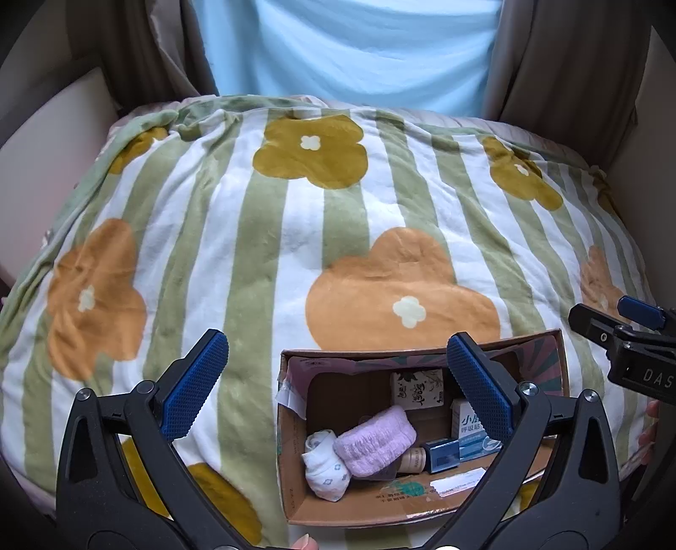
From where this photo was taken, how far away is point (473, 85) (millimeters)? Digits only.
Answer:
767
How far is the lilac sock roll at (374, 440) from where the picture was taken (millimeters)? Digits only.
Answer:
204
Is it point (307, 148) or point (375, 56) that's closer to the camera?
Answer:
point (307, 148)
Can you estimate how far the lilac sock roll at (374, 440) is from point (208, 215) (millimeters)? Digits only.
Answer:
404
